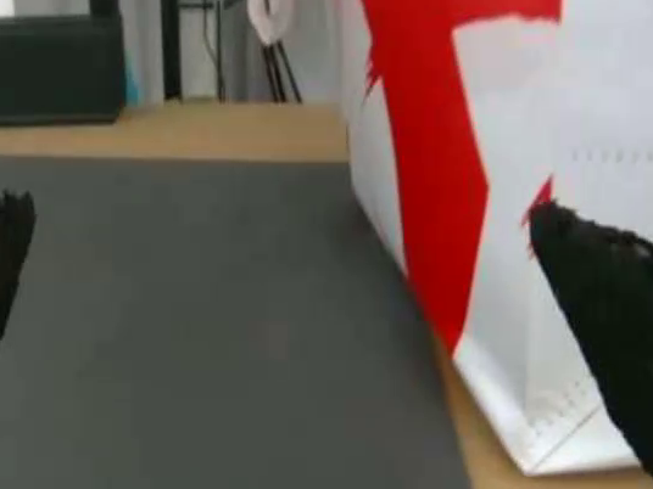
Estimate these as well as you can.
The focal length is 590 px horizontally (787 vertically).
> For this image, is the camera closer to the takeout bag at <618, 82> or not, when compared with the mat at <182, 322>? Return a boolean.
True
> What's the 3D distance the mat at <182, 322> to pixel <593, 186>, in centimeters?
20.8
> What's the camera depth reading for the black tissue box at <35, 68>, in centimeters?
66.8
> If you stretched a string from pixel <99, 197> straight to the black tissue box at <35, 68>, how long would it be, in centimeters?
27.4
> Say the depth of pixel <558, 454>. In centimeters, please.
24.8
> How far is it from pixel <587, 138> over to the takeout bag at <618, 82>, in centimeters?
1.7
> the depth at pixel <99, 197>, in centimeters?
48.4
